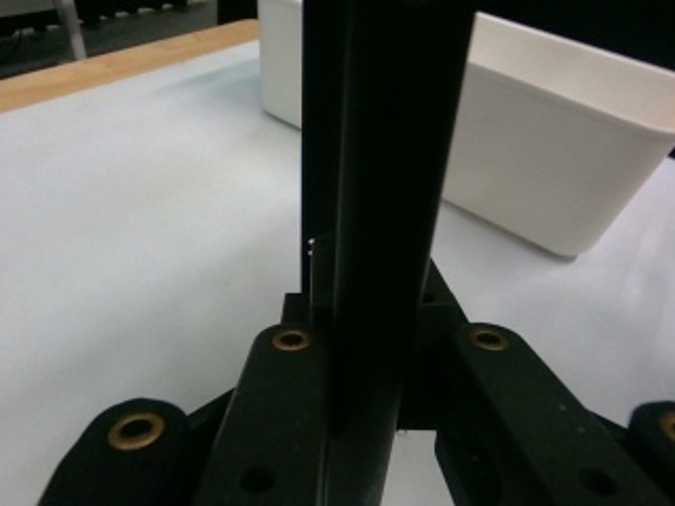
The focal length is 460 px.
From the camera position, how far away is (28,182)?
27.4 cm

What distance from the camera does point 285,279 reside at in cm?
24.7

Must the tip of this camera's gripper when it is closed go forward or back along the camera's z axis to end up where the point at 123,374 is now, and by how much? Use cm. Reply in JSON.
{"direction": "forward", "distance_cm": 8.0}

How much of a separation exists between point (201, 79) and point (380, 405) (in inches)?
15.73

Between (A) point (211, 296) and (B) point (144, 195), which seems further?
(B) point (144, 195)

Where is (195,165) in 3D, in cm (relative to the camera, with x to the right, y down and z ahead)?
(-9.8, -6.0, 31.1)

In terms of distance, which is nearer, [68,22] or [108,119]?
[108,119]

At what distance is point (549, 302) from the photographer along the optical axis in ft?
0.863

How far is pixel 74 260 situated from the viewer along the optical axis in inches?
9.24

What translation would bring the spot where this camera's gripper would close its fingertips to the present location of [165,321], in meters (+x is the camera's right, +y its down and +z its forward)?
(-0.088, 0.025, 0.102)

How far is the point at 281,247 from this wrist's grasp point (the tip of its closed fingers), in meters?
0.155

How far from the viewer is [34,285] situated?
22.0cm

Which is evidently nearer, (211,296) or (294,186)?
(211,296)

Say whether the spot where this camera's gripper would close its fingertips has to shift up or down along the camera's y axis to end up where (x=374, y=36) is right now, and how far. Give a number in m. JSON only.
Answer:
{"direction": "up", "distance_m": 0.031}

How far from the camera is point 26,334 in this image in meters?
0.200

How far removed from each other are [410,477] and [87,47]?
223.4 cm

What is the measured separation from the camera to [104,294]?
22.2 cm

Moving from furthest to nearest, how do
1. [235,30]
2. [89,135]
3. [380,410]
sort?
[235,30] > [89,135] > [380,410]

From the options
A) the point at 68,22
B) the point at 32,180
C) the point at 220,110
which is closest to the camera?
the point at 32,180

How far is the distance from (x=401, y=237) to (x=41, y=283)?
0.737ft

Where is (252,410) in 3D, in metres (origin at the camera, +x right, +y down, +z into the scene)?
(-0.011, 0.020, 0.059)

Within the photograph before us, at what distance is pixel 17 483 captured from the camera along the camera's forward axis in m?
0.158

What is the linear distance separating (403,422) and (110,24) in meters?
2.534

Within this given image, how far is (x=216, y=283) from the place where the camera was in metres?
0.238

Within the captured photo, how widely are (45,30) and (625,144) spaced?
2.381 m

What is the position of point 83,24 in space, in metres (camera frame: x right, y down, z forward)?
(-1.150, -1.035, 2.016)
